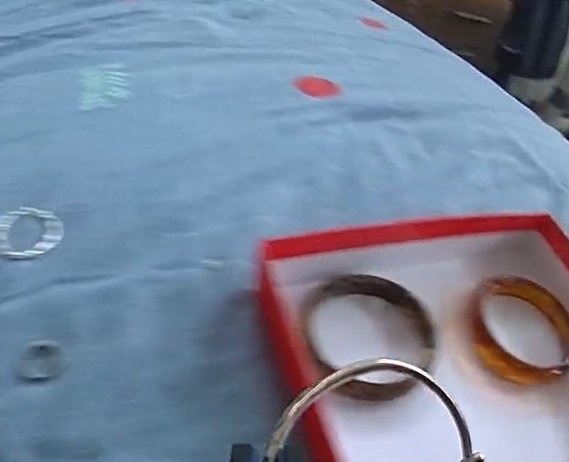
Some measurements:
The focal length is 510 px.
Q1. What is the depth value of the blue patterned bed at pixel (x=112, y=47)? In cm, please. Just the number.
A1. 50.9

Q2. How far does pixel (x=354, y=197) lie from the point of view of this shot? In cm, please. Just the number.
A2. 35.1

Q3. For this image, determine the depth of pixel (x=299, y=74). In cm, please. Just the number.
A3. 50.3

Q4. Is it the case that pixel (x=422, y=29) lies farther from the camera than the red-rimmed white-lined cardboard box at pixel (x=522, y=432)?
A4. yes

